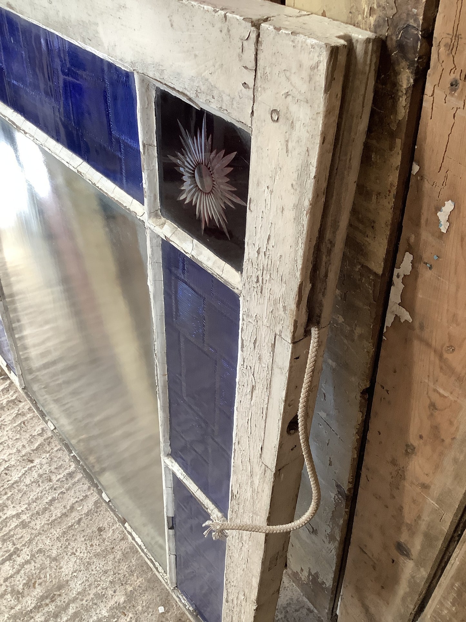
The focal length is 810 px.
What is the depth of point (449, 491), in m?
0.683
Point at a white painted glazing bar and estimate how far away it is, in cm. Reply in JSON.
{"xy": [194, 489], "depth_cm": 89.1}
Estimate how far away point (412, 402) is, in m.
0.671
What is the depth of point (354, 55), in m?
0.523
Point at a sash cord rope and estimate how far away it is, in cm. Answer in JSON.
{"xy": [307, 453], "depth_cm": 65.1}
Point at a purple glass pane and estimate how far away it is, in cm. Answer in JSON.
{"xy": [201, 371], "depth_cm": 77.6}
